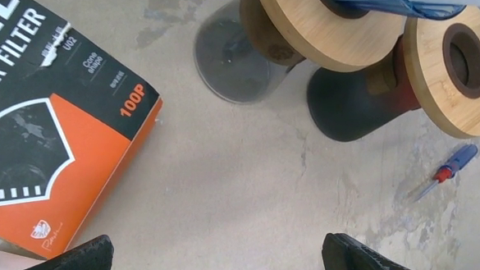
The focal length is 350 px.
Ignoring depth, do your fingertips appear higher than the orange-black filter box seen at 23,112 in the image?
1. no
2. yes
1.

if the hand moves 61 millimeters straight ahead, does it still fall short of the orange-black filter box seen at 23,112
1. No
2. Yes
2.

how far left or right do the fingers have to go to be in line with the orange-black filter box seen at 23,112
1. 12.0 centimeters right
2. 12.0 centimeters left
2.

